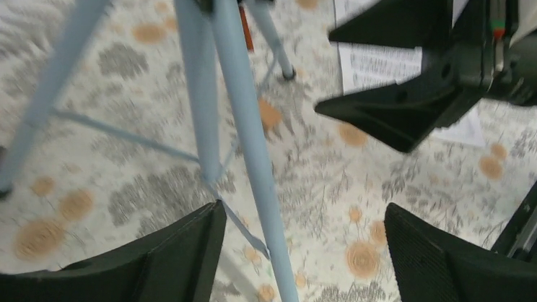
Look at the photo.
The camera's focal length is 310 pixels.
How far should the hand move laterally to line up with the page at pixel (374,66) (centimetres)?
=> right: 11.0cm
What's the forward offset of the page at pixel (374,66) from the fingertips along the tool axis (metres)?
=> around 0.363m
